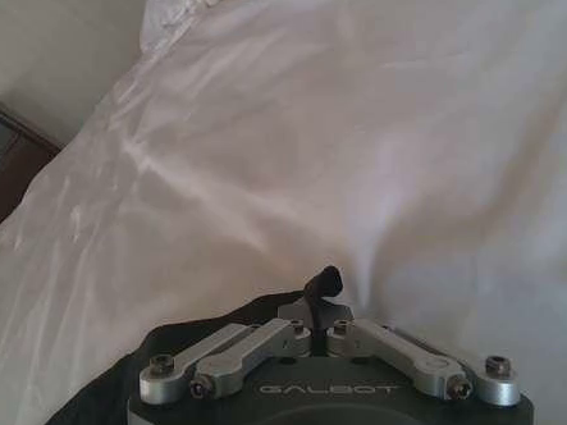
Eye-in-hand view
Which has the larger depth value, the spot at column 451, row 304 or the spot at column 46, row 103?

The spot at column 46, row 103

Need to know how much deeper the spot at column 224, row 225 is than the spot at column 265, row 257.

5.6 cm

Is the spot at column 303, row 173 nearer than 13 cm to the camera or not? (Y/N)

N

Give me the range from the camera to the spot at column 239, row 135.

38.0 cm

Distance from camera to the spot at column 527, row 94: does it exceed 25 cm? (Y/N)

N

